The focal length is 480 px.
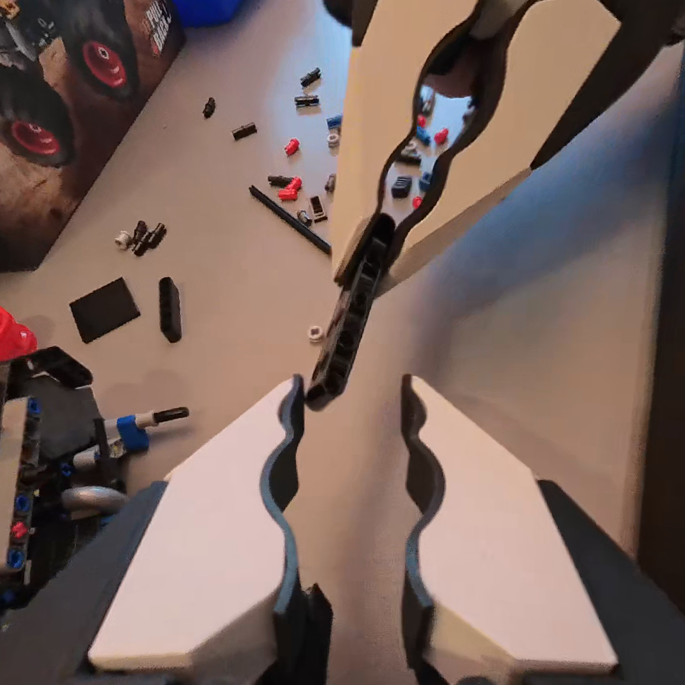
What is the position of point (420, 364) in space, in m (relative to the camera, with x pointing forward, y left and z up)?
(0.211, -0.035, -0.013)

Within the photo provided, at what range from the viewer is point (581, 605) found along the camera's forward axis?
0.203 feet

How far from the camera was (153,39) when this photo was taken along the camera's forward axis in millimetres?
411

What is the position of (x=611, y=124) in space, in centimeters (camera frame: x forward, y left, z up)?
(28.7, -15.0, 11.4)

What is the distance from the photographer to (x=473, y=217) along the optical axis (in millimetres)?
164

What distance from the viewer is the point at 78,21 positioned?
34.1 cm

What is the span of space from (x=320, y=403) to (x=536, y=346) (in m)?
0.110

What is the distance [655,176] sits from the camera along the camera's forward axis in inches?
10.09

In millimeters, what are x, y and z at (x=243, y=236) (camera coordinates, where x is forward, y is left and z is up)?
(287, 55, 54)

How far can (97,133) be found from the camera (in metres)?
0.354

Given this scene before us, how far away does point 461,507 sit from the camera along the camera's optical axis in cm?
8.2

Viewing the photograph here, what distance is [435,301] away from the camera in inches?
9.13

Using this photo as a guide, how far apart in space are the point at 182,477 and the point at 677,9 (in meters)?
0.179

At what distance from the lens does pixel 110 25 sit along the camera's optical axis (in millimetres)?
368
